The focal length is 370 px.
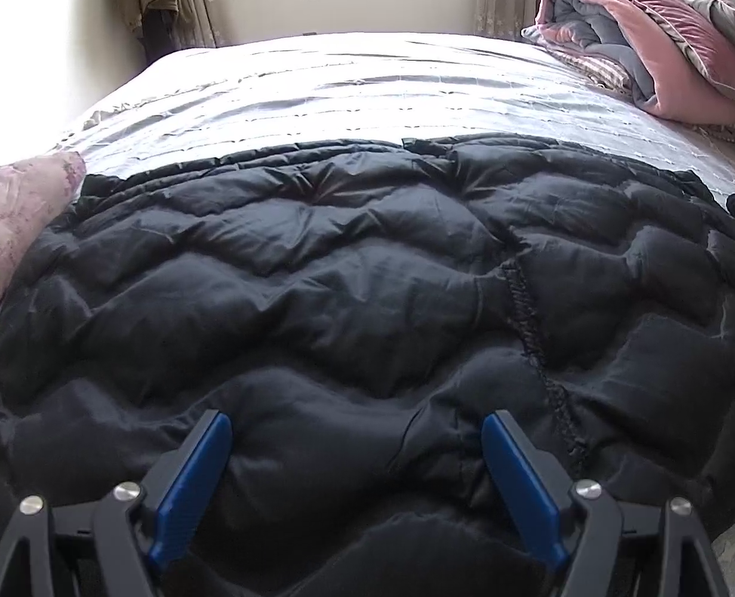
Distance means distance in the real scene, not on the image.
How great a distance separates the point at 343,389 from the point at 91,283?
5.56 inches

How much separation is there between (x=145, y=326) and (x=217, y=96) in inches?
24.19

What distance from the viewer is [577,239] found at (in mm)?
168

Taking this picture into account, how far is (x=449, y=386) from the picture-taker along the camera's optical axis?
11.8cm

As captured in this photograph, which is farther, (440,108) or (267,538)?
(440,108)

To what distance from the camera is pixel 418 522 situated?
0.089 m

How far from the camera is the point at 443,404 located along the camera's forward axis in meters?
0.113

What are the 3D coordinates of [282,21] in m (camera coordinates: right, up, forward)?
(-0.515, 1.791, 1.807)

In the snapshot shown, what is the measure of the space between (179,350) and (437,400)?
0.312 feet

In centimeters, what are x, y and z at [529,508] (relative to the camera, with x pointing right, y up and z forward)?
(3.9, -4.8, 6.9)

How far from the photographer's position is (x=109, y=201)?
0.215 m

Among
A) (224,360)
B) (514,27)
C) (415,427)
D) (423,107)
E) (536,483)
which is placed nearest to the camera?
(536,483)

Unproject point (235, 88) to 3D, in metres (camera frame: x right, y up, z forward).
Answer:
(-0.248, 0.410, 0.591)

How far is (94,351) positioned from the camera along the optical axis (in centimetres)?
12.4

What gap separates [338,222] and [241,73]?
0.751 metres

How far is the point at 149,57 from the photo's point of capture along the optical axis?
1.551 metres

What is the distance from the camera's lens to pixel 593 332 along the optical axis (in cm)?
13.1

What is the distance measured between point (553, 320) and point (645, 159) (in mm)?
466

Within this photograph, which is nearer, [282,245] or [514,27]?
[282,245]

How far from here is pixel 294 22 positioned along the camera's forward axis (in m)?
1.830

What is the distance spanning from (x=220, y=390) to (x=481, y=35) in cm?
245.6

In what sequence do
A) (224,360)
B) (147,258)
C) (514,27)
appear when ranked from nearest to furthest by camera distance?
1. (224,360)
2. (147,258)
3. (514,27)

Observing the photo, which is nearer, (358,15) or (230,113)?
(230,113)
